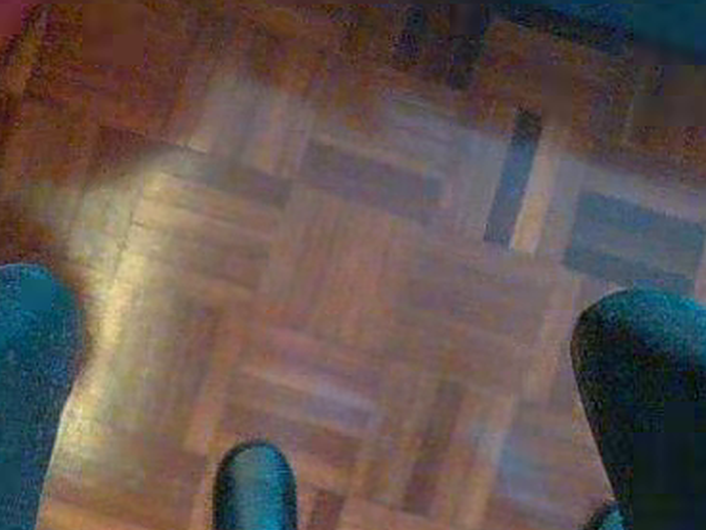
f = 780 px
[request] What's the camera depth reading for pixel 305,243?
(A) 140.0 centimeters
(B) 67.4 centimeters
[reply] B
[request] What's the camera depth reading for pixel 20,383?
(A) 13.0 centimeters
(B) 4.3 centimeters
(C) 2.5 centimeters
(D) 7.5 centimeters
[reply] D
[request] What's the camera depth reading for pixel 314,220?
(A) 15.0 centimeters
(B) 67.6 centimeters
(C) 40.9 centimeters
(D) 24.8 centimeters
[reply] B
[request] What's the camera depth reading for pixel 659,62?
(A) 232.6 centimeters
(B) 130.6 centimeters
(C) 73.3 centimeters
[reply] C
[request] What's the camera depth reading for pixel 113,186?
(A) 65.2 centimeters
(B) 39.1 centimeters
(C) 108.7 centimeters
(D) 181.3 centimeters
[reply] A
[request] What's the camera depth reading for pixel 268,190?
(A) 30.6 centimeters
(B) 67.1 centimeters
[reply] B
